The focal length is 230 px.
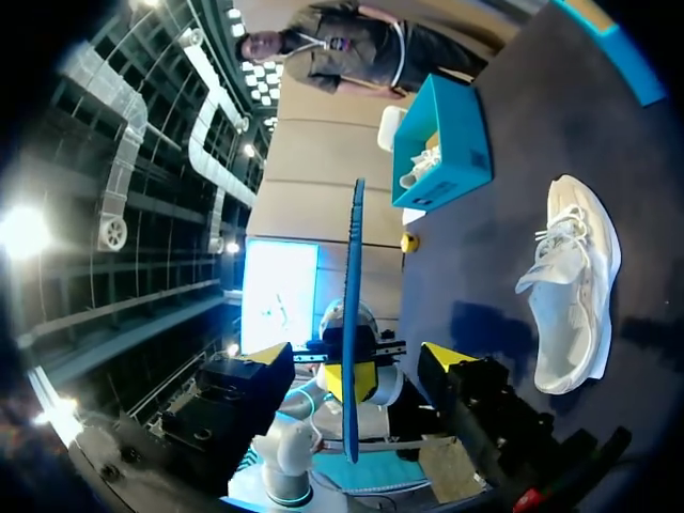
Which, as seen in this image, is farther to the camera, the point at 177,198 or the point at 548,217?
the point at 177,198

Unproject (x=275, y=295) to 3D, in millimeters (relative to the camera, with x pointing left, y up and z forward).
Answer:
(694, -277, 1809)

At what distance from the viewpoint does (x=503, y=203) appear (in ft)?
1.279

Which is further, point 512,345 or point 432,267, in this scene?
point 432,267

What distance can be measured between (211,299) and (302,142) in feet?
18.607

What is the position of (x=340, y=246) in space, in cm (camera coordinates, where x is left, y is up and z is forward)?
(15.3, 15.2, 206.0)

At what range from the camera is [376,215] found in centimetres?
216.9

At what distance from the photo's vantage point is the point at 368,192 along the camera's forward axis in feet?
7.210

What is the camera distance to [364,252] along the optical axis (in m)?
2.096

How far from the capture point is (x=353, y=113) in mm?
2169

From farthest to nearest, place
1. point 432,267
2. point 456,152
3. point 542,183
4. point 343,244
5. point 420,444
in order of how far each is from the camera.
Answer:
point 343,244, point 420,444, point 432,267, point 456,152, point 542,183

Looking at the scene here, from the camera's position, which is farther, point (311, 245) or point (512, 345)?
point (311, 245)

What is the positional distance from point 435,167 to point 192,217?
639.4cm

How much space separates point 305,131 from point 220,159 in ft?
15.640

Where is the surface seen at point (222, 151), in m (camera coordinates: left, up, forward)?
(3.889, 3.236, 5.092)

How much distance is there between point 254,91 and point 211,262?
5.218m

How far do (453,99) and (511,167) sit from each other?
0.751ft

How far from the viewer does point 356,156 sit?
2.223 metres

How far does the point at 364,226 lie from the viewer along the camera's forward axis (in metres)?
2.137

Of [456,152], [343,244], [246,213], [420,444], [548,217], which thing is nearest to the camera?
[548,217]

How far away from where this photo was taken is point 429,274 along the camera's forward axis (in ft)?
2.450

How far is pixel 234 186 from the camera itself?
5759 millimetres

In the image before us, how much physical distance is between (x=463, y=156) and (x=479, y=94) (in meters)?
0.247
